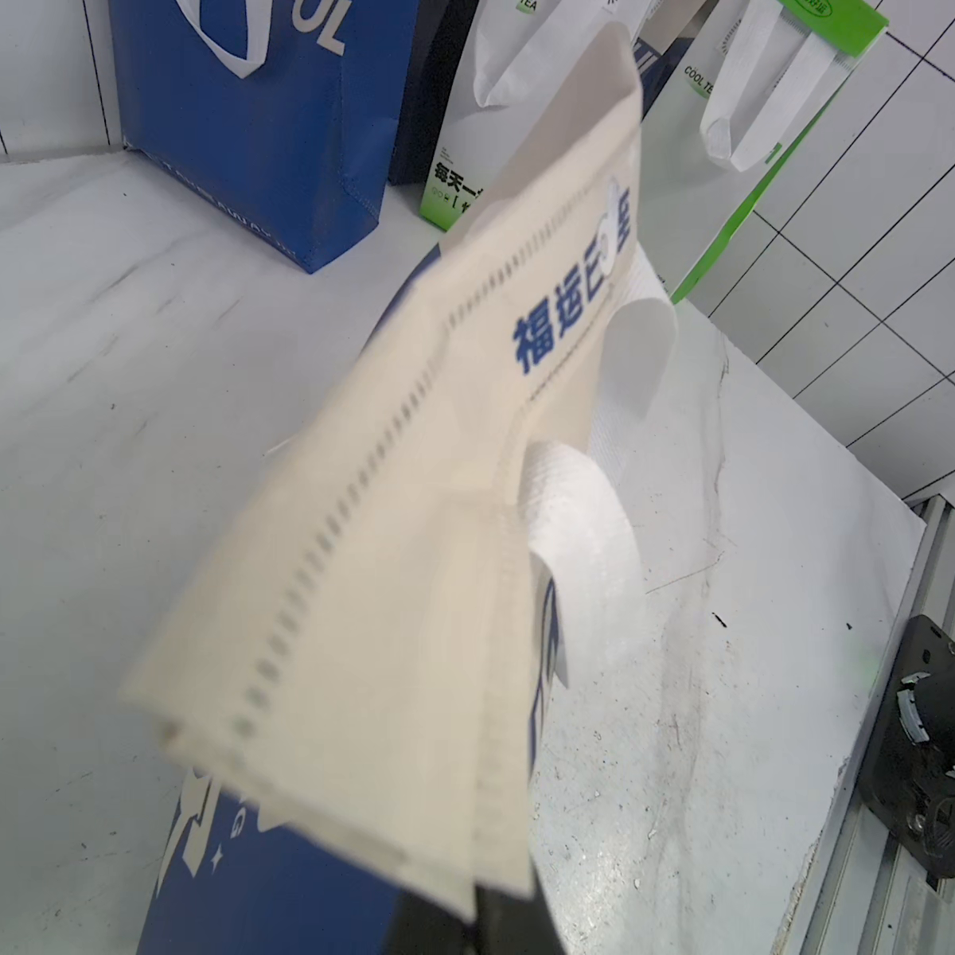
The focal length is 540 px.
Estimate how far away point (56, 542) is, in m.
0.271
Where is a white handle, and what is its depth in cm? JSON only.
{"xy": [253, 51], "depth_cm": 34.2}
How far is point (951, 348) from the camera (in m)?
0.538
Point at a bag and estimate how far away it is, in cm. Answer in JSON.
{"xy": [269, 117], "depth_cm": 36.5}
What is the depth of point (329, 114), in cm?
35.2
